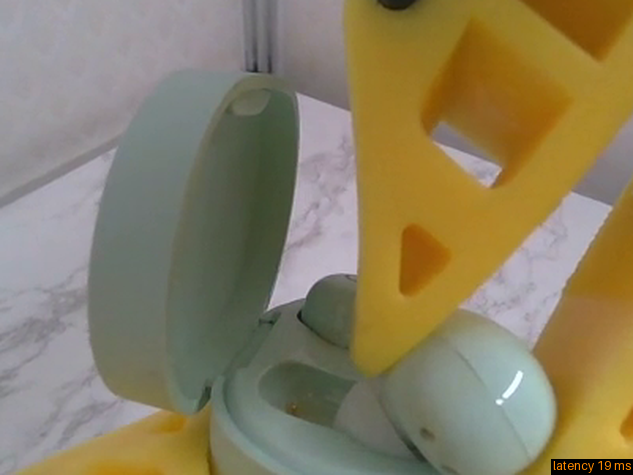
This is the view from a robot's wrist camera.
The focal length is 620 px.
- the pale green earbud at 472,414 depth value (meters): 0.05
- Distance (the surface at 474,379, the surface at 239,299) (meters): 0.05
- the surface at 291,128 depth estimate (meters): 0.10
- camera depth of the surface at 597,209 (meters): 0.64
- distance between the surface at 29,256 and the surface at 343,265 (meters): 0.27
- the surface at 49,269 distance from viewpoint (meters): 0.54
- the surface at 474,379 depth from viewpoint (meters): 0.05
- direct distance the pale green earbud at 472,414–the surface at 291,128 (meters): 0.06
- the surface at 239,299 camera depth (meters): 0.10
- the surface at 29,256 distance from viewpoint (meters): 0.55
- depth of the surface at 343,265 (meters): 0.56
